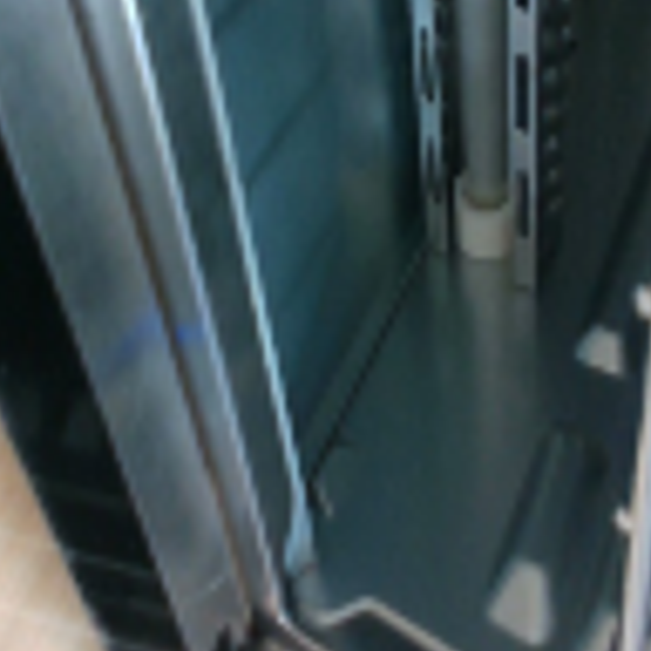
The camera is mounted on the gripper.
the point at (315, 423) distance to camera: 19.6 cm
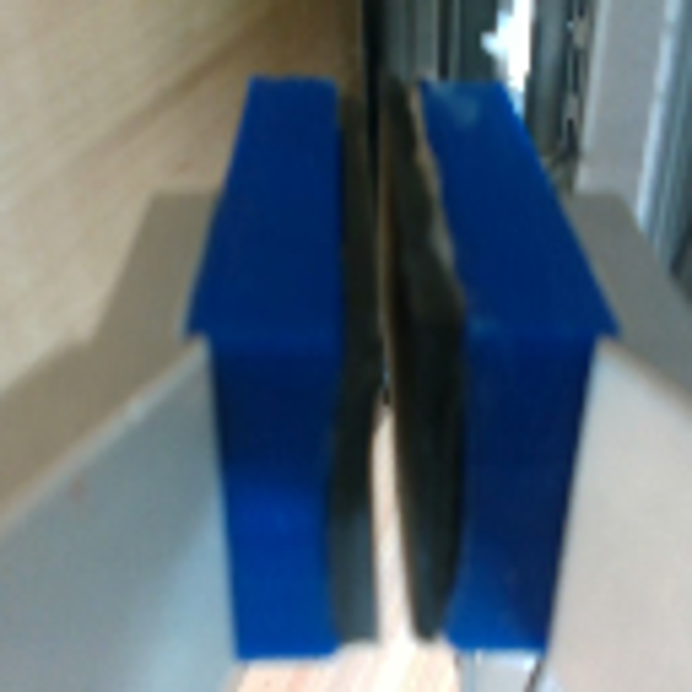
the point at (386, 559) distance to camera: 35.1 cm
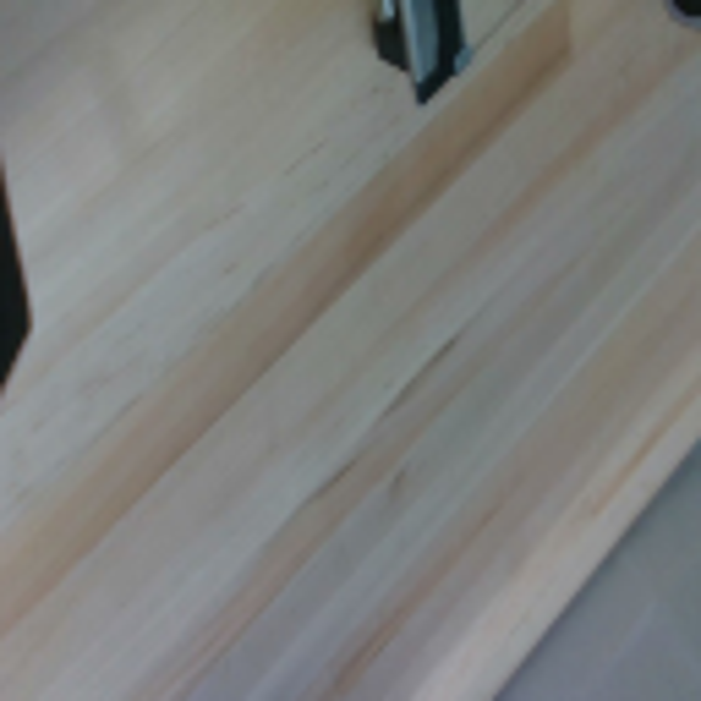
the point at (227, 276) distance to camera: 31.4 cm
